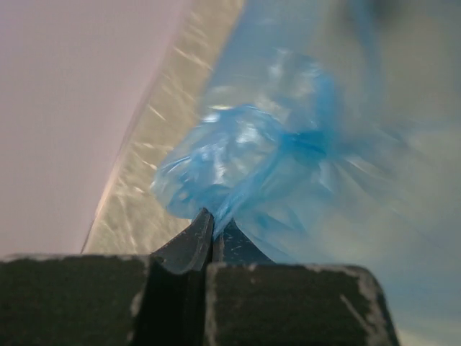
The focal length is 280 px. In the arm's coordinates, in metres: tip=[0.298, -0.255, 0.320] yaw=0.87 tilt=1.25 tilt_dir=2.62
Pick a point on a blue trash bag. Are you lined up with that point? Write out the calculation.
Blue trash bag: pixel (332, 169)
Spot straight below the gripper: (325, 248)
Error right in the image ≈ 0.022 m
Error up in the image ≈ 0.114 m
Image right, in the arm's axes = (cos(yaw), sin(yaw)) = (cos(0.87), sin(0.87)) = (0.645, 0.764)
Image up, in the arm's axes = (-sin(yaw), cos(yaw)) = (-0.764, 0.645)
Move = error right · image right + error up · image up = 0.022 · (0.645, 0.764) + 0.114 · (-0.764, 0.645) = (-0.073, 0.090) m
New position = tip + move = (0.298, -0.255) + (-0.073, 0.090) = (0.225, -0.165) m
Length of the move = √((-0.073)² + 0.090²) = 0.116 m
Lined up (within 0.02 m)? 0.116 ≥ 0.02, so no
